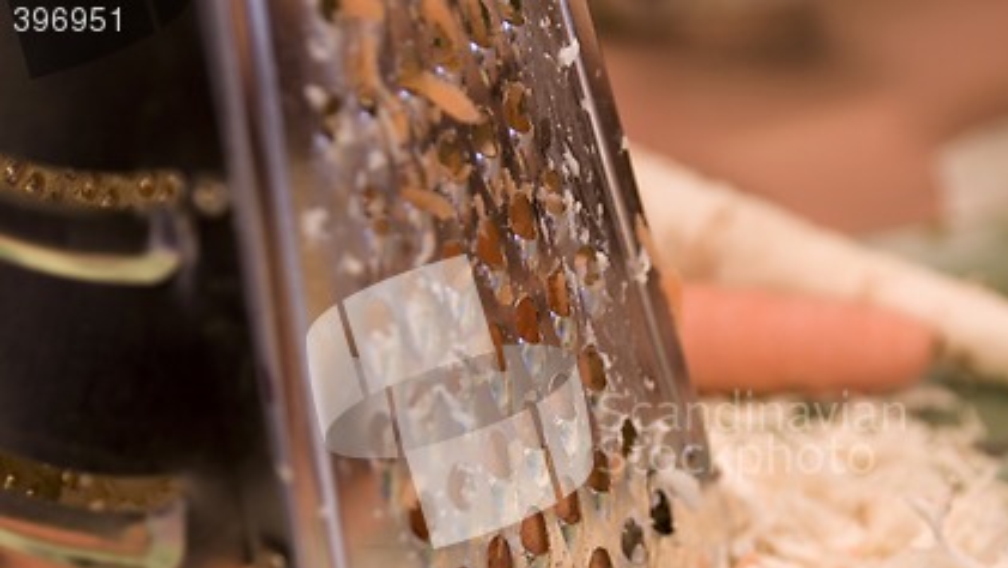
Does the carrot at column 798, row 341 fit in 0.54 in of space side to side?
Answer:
no
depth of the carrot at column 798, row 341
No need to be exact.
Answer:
Depth: 0.60 m.
